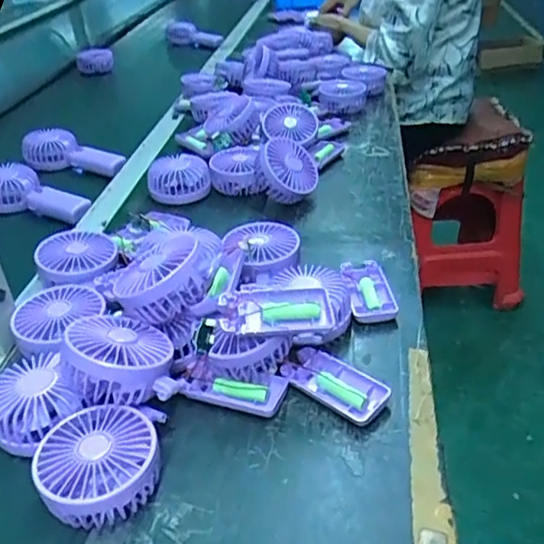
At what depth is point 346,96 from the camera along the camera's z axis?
3.512ft

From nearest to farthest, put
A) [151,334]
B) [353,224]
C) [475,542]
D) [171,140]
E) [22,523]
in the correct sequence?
[22,523] < [151,334] < [353,224] < [171,140] < [475,542]

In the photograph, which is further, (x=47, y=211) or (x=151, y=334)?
(x=47, y=211)

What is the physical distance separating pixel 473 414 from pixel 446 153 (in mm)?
666

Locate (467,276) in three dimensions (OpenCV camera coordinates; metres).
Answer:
(0.591, 0.013, 1.763)

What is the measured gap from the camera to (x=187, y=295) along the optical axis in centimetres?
50.5

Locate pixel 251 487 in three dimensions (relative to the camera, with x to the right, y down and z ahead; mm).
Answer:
(-15, 161, 436)

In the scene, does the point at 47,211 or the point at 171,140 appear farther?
the point at 171,140

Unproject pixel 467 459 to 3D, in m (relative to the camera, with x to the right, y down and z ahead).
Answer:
(0.445, 0.426, 1.321)

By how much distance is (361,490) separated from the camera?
428 mm

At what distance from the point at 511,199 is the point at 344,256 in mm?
1139

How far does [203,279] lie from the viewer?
507 millimetres

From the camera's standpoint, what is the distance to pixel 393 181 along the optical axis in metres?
0.847

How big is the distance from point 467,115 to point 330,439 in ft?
4.093

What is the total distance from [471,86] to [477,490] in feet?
3.170

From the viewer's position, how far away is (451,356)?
4.911 ft

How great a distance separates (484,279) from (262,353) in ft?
4.784

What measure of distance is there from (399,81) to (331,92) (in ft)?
0.990

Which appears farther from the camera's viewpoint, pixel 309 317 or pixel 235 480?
pixel 309 317

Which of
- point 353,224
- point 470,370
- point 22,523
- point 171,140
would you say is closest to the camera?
point 22,523

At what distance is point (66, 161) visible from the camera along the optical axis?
975 mm

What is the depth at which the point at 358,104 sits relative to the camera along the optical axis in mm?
1092

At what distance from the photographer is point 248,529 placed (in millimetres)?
407
